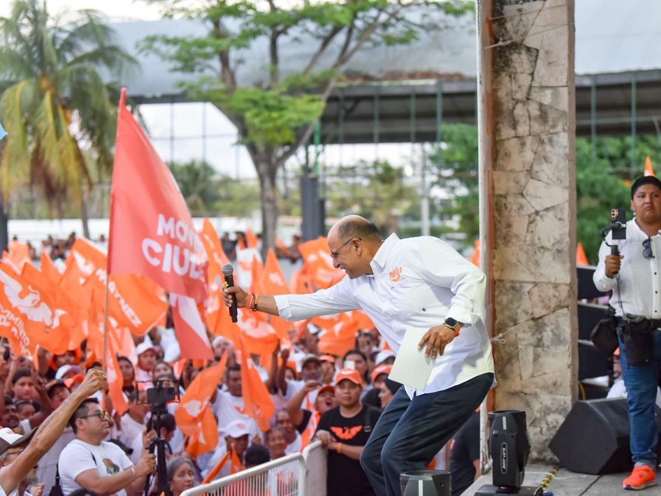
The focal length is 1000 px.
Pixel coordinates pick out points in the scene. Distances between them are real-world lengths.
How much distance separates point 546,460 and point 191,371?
4.94 meters

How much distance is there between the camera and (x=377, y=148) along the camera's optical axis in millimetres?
32044

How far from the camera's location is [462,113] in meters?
32.1

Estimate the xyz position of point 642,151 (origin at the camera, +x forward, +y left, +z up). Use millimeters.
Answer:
(28128, -8775, 2721)

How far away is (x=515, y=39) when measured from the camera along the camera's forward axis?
6791mm

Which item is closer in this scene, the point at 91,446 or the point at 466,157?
the point at 91,446

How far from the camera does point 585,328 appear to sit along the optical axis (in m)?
8.71

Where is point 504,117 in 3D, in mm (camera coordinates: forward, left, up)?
(6843, -1190, 895)

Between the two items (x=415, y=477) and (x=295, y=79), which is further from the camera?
(x=295, y=79)

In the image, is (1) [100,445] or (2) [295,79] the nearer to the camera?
(1) [100,445]

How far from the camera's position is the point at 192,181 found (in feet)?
115

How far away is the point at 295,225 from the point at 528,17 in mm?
34450

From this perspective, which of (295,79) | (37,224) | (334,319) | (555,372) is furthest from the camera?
(37,224)

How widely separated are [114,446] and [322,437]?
1.46 meters

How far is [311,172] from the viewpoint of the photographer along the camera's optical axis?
104ft

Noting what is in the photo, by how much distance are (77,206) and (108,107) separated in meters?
2.93

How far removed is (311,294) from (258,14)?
76.2 ft

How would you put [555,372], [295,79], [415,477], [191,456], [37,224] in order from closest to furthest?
1. [415,477]
2. [555,372]
3. [191,456]
4. [295,79]
5. [37,224]

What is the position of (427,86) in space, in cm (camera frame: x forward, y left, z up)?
(3082, -298, 497)

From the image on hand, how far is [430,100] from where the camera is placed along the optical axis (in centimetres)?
3186

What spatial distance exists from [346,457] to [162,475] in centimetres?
136

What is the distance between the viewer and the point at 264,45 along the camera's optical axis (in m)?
31.5

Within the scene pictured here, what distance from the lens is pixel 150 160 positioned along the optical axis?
8.62 metres
